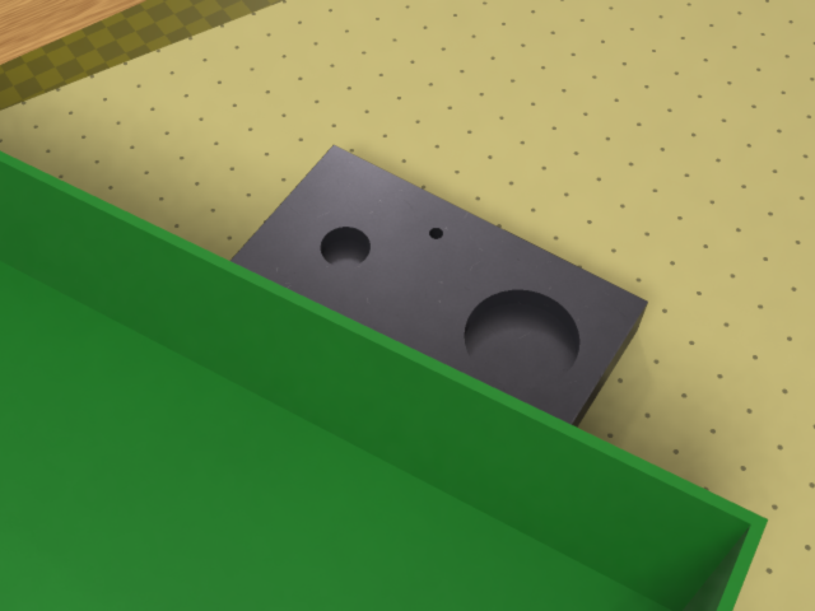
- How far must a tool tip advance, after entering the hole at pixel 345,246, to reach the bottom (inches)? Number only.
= 0.3
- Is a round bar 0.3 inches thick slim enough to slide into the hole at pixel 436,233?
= No
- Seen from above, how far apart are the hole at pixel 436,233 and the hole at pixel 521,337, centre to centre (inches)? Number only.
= 1.9
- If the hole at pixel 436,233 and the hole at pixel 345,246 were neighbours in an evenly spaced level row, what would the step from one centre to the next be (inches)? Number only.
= 1.2
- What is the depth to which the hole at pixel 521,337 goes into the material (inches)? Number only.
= 0.3
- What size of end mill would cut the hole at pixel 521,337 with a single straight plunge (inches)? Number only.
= 1.4
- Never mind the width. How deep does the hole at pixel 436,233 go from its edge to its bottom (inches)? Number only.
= 0.2
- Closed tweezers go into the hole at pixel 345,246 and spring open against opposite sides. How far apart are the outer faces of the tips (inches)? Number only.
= 0.7
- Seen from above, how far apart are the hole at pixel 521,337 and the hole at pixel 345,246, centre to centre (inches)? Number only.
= 2.7
